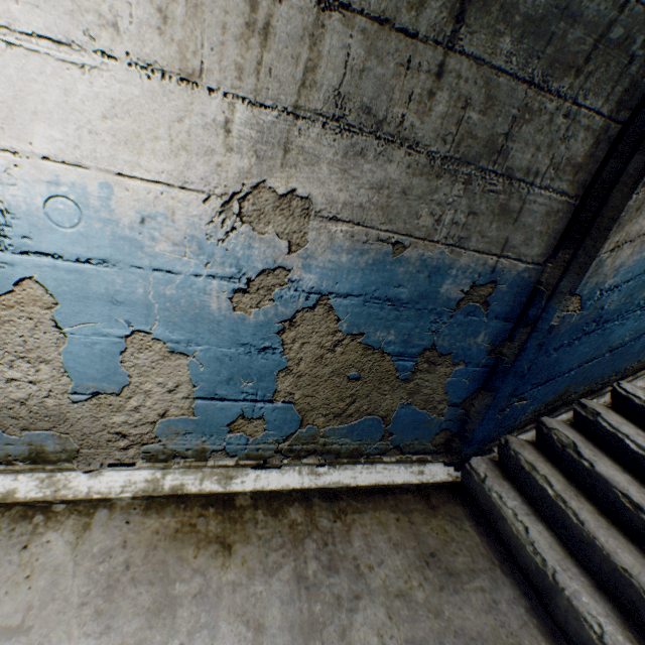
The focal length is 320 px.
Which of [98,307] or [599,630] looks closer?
[98,307]

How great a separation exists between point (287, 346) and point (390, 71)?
1197 mm

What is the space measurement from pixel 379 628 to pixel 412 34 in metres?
2.42

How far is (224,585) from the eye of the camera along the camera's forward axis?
1.47 metres

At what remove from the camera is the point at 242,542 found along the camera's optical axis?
1651mm

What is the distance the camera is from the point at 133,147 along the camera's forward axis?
3.65 feet

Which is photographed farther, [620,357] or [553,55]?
[620,357]

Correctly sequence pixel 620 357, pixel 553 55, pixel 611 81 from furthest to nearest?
pixel 620 357 > pixel 611 81 > pixel 553 55

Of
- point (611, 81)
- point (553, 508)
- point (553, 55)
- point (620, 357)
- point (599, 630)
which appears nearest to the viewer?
point (553, 55)

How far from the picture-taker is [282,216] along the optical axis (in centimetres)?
132

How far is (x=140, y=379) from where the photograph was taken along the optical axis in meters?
1.51

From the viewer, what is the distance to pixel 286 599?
4.85 ft

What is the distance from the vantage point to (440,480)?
228 cm

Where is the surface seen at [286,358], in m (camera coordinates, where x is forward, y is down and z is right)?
(1.64, 0.18, -0.18)

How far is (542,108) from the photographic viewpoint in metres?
1.35

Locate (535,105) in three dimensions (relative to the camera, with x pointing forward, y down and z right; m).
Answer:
(1.34, -0.90, 0.88)

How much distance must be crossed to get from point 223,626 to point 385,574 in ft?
2.66

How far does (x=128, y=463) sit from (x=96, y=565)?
0.44 m

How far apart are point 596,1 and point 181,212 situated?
168 cm

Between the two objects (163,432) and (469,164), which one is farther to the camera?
(163,432)

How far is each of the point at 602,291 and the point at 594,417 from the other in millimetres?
922

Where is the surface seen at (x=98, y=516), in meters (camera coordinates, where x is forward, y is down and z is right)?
(1.61, 0.97, -1.12)

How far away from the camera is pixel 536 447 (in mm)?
2301
